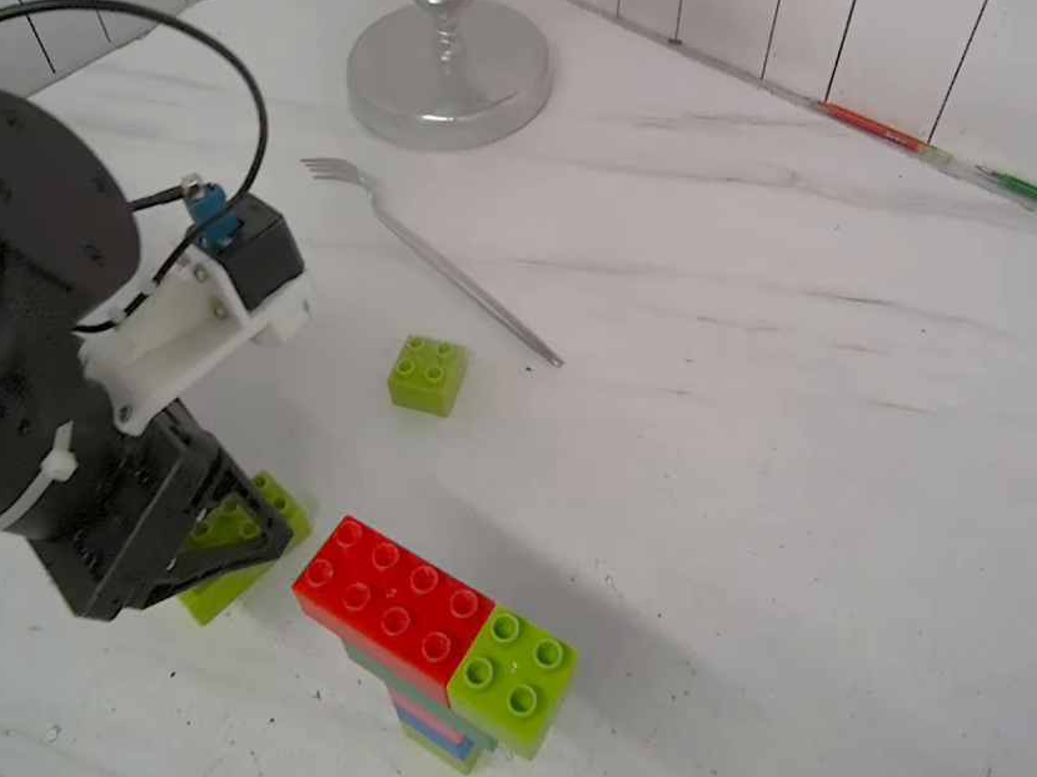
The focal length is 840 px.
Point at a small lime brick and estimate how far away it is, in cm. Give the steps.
Pixel: (510, 681)
Edges: (467, 653), (558, 709)
Apparent size = √((558 − 467)² + (709 − 653)²) = 107 px
Physical size ≈ 3.2 cm
Distance = focal length × physical size / apparent size = 840 × 3.2 / 107 = 25.1 cm
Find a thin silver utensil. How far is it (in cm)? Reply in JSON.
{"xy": [335, 170], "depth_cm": 55.5}
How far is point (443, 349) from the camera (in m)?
0.44
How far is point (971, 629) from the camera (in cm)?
36.8
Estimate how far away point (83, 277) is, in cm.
22.1
